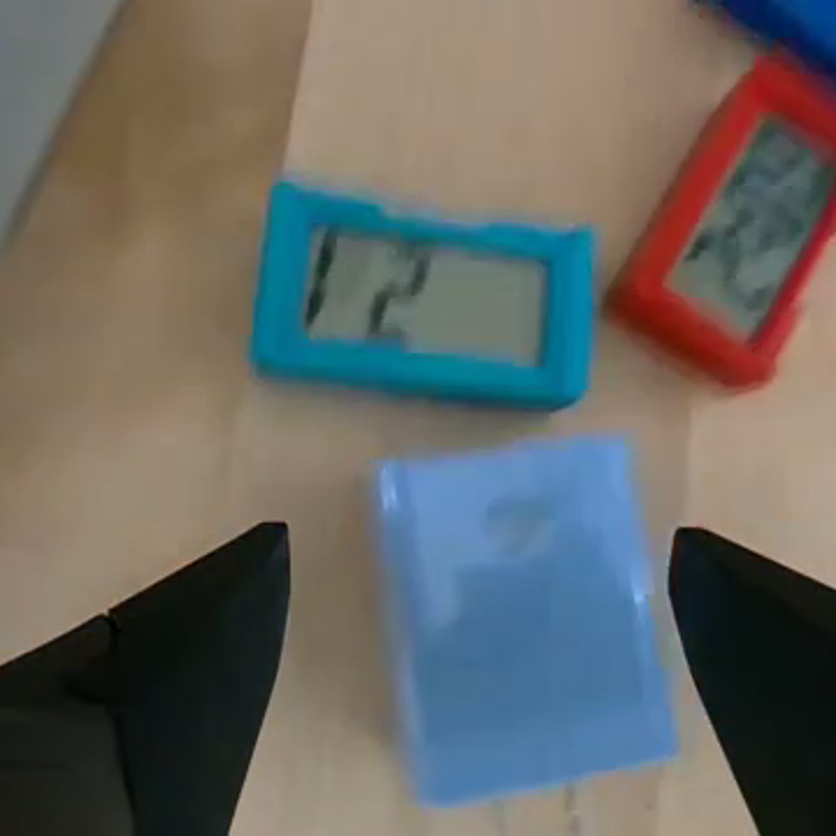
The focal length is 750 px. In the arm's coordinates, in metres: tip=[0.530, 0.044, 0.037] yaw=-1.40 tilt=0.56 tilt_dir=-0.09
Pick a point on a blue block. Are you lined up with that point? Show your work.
Blue block: at (532, 693)
Going straight down, the gripper lands at: (465, 558)
Gap right in the picture: about 0.011 m
Gap up in the picture: about -0.020 m
Picture right, in the arm's axes = (cos(yaw), sin(yaw)) = (cos(-1.40), sin(-1.40)) = (0.170, -0.985)
Picture up, in the arm's axes = (-sin(yaw), cos(yaw)) = (0.985, 0.170)
Move = gap right * picture right + gap up * picture up = 0.011 * (0.170, -0.985) + (-0.020) * (0.985, 0.170) = (-0.018, -0.014) m
Goal = tip + move = (0.530, 0.044) + (-0.018, -0.014) = (0.512, 0.030) m
Length of the move = sqrt((-0.018)^2 + (-0.014)^2) = 0.023 m
Lined up (within 0.02 m)? 0.023 >= 0.02, so no
